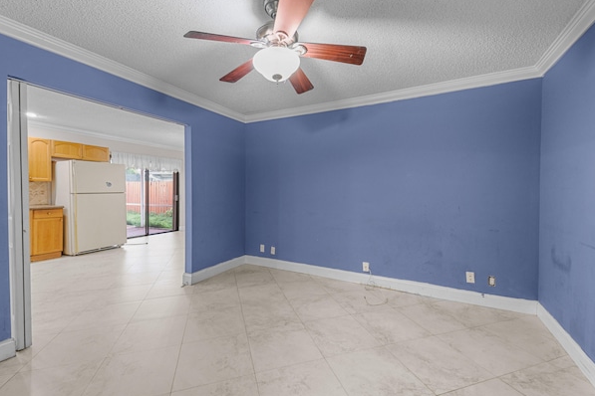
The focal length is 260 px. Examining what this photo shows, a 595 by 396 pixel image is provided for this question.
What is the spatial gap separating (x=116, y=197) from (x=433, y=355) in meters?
5.79

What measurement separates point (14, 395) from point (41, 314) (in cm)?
125

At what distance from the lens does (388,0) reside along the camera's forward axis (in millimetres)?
1622

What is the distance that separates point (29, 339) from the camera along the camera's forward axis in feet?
6.48

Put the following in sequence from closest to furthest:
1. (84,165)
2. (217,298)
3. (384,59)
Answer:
(384,59) < (217,298) < (84,165)

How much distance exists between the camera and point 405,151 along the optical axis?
313 cm

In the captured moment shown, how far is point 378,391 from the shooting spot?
1595 millimetres

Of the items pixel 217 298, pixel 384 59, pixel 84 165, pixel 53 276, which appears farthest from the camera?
pixel 84 165

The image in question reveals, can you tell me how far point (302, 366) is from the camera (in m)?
1.81

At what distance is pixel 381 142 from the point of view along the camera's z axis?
3263 mm

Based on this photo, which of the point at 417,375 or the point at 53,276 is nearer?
the point at 417,375

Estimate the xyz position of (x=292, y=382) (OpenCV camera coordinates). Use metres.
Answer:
(-0.03, 1.17, 1.66)

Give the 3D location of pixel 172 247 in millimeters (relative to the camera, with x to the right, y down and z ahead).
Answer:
(-2621, 1038, 5464)

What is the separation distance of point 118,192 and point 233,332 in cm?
450

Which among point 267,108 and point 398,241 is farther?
point 267,108

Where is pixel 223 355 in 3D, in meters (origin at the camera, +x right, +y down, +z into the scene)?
(-0.54, 1.16, 1.91)

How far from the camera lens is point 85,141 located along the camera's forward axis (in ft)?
16.8

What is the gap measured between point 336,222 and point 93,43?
10.0 feet

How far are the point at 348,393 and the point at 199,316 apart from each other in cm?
153

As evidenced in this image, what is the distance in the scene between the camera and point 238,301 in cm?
282

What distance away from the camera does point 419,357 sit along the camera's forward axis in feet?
6.29

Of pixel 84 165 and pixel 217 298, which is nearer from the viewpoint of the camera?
pixel 217 298

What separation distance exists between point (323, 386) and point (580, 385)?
1597 mm
